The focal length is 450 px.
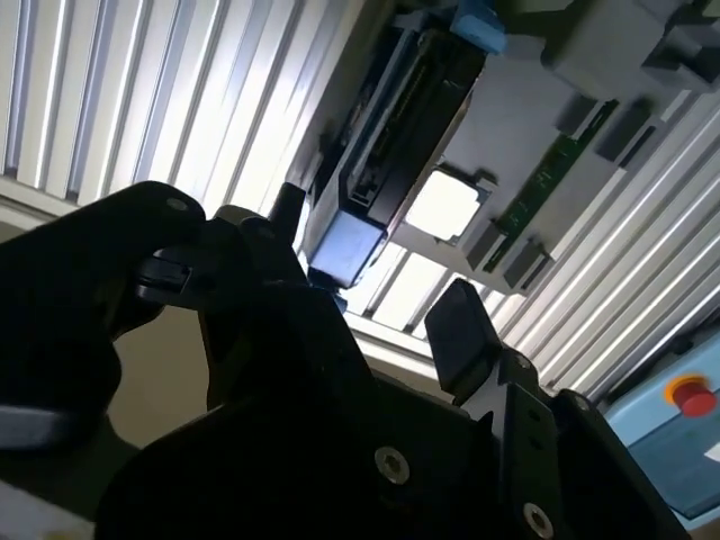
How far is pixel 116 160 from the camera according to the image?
0.990 ft

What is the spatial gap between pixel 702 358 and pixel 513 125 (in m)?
0.27

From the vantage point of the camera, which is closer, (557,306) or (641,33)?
(641,33)

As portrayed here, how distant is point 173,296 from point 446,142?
0.11m

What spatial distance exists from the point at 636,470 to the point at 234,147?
28.1cm

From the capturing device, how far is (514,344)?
1.303 ft

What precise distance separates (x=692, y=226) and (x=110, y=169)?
0.44 metres

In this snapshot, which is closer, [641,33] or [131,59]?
[641,33]

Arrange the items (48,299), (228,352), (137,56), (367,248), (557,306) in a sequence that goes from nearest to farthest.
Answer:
(48,299) → (228,352) → (367,248) → (137,56) → (557,306)

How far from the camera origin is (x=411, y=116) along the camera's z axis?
0.485 ft

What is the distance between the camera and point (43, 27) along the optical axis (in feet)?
0.86

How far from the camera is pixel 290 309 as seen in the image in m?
0.09

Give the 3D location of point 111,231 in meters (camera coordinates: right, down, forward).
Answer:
(-0.047, -0.007, 0.084)

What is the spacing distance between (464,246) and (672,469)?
343mm

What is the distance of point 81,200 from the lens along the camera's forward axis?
1.036 ft

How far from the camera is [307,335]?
0.264ft

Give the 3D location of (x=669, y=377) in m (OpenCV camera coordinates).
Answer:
(0.270, 0.094, 0.383)

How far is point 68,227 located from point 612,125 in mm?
317

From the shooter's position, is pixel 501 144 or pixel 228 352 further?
pixel 501 144

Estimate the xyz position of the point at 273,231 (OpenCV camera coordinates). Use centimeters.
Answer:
(-2.2, -1.0, 11.2)

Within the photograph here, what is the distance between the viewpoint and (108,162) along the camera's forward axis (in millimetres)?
302

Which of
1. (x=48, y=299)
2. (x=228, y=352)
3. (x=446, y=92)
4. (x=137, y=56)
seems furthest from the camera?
(x=137, y=56)

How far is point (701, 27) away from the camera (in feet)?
0.81
